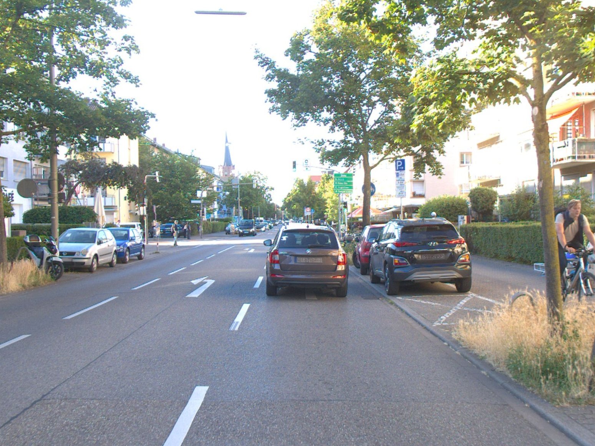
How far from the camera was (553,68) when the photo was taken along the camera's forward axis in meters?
6.73

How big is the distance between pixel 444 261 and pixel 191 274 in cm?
841

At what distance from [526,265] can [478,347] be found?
39.3ft

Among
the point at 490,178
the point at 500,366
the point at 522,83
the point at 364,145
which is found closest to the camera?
the point at 500,366

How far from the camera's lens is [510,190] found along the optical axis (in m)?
34.6

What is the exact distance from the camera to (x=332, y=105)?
22.1m

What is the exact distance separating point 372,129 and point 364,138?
2276 millimetres

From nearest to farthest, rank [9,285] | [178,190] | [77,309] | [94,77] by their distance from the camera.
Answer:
[77,309]
[9,285]
[94,77]
[178,190]

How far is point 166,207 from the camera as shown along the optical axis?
73.0 m

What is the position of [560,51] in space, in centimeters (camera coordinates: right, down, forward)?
(278, -173, 652)

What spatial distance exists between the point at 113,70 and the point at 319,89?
8.42 m

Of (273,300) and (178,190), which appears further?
(178,190)

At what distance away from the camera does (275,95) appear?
80.0 ft

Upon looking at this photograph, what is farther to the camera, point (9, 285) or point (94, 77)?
point (94, 77)

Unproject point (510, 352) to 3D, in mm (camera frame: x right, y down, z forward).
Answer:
(2187, 1270, 6374)

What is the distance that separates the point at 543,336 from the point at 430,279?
6736 mm

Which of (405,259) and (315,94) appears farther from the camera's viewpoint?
(315,94)

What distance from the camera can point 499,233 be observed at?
20.8 meters

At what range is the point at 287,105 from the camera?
2308 cm

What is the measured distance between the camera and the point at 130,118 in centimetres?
1882

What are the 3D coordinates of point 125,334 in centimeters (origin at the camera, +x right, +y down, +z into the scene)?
(-236, 146, 856)

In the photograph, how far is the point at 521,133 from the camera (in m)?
37.3

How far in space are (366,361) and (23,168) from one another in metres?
42.3
